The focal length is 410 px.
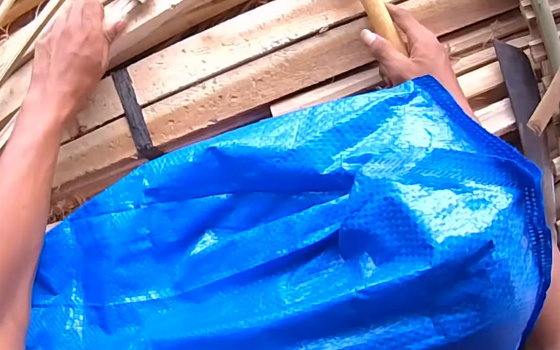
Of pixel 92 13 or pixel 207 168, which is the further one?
pixel 92 13

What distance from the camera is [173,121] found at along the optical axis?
446 mm

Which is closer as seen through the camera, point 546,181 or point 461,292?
point 461,292

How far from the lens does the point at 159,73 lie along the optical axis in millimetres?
436

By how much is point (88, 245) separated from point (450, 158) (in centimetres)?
32.0

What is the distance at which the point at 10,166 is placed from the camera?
0.294m

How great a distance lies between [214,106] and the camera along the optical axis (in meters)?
0.438

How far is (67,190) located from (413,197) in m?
0.432

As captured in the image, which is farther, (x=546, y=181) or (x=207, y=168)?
(x=546, y=181)

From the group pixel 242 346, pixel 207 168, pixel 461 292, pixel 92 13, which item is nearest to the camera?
pixel 461 292

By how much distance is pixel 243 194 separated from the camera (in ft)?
1.023

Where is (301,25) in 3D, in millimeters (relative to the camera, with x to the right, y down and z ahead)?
(27, -159, 415)

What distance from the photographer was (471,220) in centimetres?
20.9

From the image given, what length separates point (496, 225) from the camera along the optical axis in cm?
20.6

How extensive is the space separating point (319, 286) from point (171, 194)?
0.146 metres

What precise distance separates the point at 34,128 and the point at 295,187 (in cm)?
24.6

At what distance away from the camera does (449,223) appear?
0.209m

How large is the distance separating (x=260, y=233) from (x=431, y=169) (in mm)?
128

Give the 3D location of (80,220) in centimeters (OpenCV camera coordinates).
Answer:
(-19.2, 4.6, 35.8)

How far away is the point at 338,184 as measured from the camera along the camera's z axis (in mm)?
266

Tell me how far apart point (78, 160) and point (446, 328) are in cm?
43.9

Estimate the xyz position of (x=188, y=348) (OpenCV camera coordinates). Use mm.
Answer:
(-58, 118, 251)

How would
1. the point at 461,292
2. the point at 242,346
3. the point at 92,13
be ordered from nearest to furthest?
the point at 461,292 < the point at 242,346 < the point at 92,13
